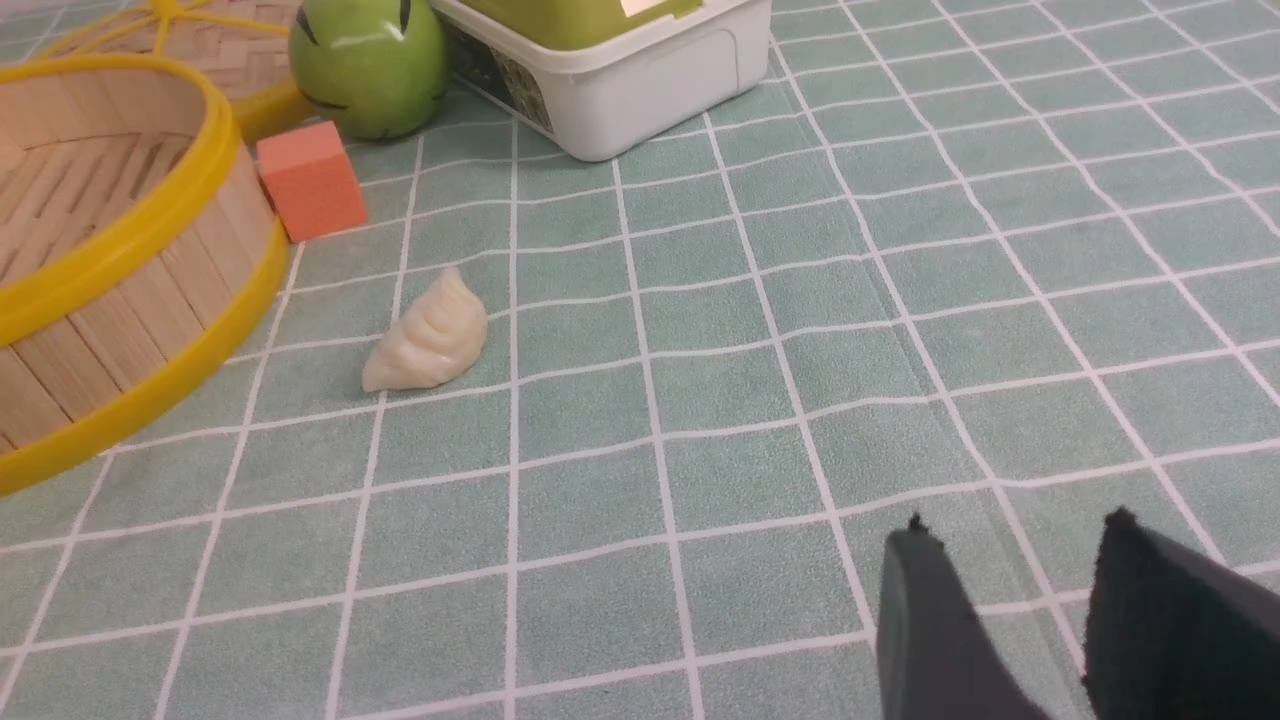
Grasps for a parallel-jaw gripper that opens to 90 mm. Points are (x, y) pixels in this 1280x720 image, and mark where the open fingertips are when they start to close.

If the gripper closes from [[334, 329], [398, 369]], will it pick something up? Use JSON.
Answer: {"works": false, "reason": "finger_hits_object"}

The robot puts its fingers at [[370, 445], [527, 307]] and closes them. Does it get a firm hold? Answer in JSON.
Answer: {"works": false, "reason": "slips"}

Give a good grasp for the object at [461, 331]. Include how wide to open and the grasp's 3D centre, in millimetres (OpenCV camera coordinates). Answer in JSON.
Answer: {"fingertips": [[407, 411], [476, 277]], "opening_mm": 73, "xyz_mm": [-79, -14, 333]}

